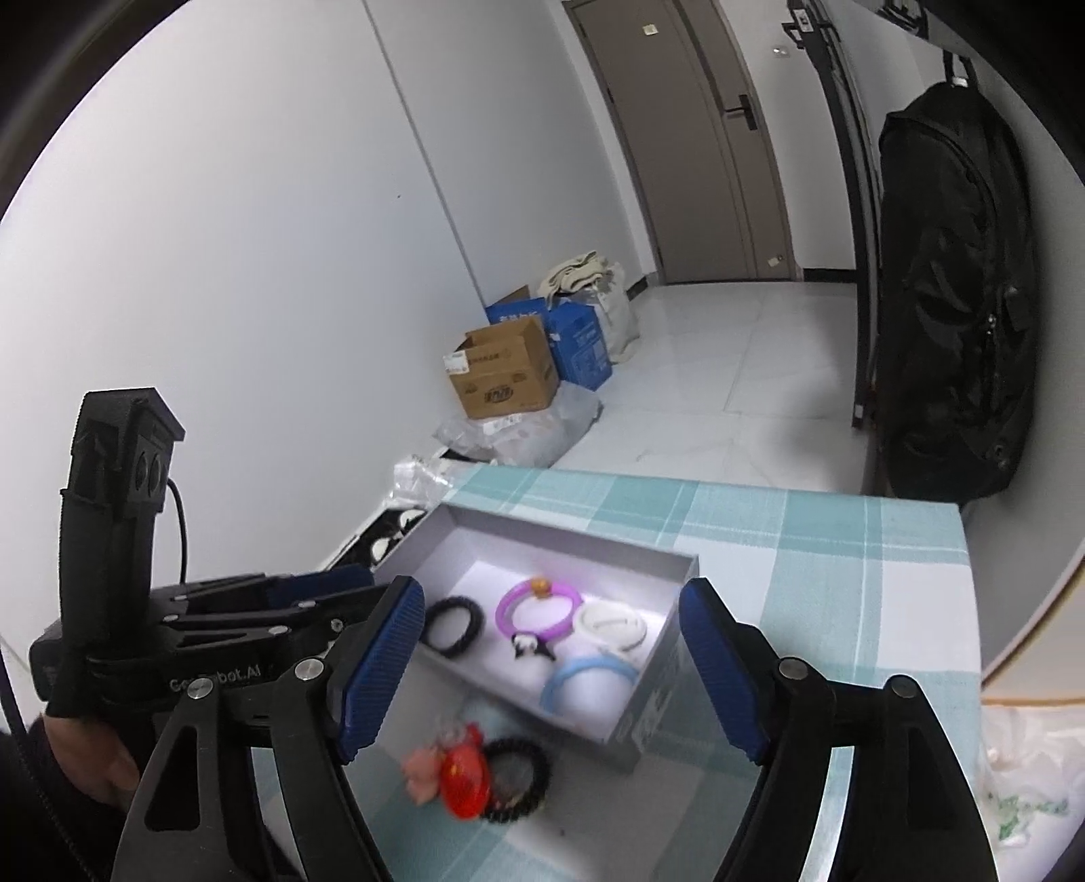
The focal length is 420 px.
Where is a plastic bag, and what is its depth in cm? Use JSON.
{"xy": [536, 439], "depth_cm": 109.0}
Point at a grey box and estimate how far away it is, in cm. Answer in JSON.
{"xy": [468, 552], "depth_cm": 30.8}
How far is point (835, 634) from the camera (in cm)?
17.7
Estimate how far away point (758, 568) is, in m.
0.233
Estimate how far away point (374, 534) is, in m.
1.041
